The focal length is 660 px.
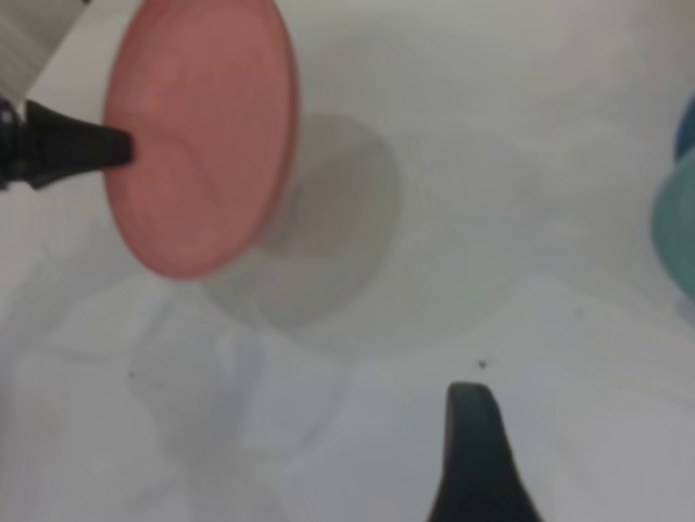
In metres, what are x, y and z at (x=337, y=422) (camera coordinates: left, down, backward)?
(0.003, 0.104, -0.443)

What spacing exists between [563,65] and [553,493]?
30.4cm

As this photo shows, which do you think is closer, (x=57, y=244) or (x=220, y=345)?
(x=220, y=345)

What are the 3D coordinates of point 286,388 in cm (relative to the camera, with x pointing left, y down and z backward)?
(4.0, 8.8, -47.4)

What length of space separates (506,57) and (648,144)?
14.2 centimetres

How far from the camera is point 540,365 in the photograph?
0.396 meters

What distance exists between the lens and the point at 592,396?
1.227 feet

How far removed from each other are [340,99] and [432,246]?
19.0 cm

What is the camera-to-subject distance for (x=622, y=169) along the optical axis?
43.0cm

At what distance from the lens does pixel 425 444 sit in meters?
0.407

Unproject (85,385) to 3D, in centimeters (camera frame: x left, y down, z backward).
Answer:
(22.1, 10.3, -57.5)

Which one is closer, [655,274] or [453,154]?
[655,274]

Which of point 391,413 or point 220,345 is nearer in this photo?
point 391,413

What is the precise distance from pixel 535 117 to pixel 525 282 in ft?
0.432

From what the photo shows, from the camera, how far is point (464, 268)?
0.450 metres

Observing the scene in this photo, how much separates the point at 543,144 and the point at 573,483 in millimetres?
230

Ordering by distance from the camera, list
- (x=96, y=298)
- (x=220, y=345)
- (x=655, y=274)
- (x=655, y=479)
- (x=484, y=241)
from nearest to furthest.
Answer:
(x=655, y=479) < (x=655, y=274) < (x=484, y=241) < (x=220, y=345) < (x=96, y=298)

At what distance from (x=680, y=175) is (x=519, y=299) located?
0.170 meters

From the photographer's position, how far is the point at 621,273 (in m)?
0.399

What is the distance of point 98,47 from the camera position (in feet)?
2.781

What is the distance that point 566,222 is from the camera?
0.431 m

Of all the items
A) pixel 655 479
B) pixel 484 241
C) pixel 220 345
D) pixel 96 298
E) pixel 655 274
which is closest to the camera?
pixel 655 479

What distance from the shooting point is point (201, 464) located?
1.572ft
